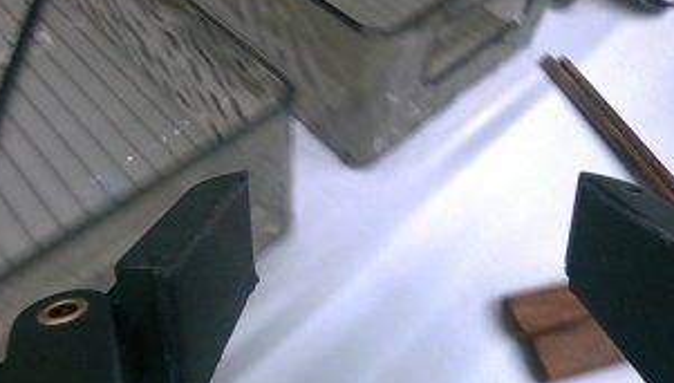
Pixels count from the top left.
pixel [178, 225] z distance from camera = 3.2 inches
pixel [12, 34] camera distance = 10.1 inches
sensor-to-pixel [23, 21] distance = 10.3 inches
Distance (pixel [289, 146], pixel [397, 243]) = 2.8 inches
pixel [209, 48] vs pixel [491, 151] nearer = pixel [209, 48]
